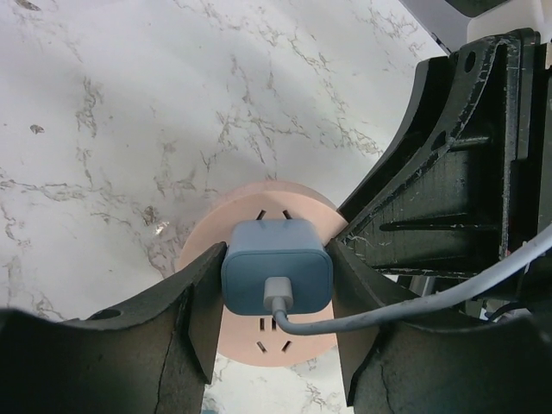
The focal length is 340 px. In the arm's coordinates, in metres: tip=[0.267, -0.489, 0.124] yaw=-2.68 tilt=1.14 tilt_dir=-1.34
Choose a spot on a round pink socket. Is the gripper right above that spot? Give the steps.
Round pink socket: pixel (285, 207)
Going straight down, the gripper lands at: (277, 250)
Error right in the image: about 0.008 m
Error up in the image: about 0.022 m
Image right, in the arm's axes = (cos(yaw), sin(yaw)) = (cos(-2.68), sin(-2.68)) = (-0.895, -0.445)
Image up, in the arm's axes = (-sin(yaw), cos(yaw)) = (0.445, -0.895)
Move = error right * image right + error up * image up = 0.008 * (-0.895, -0.445) + 0.022 * (0.445, -0.895) = (0.003, -0.023) m
Target = tip + move = (0.267, -0.489) + (0.003, -0.023) = (0.270, -0.512) m
Length of the move = sqrt(0.003^2 + (-0.023)^2) = 0.023 m
Lined up (within 0.02 m)? 0.023 >= 0.02, so no
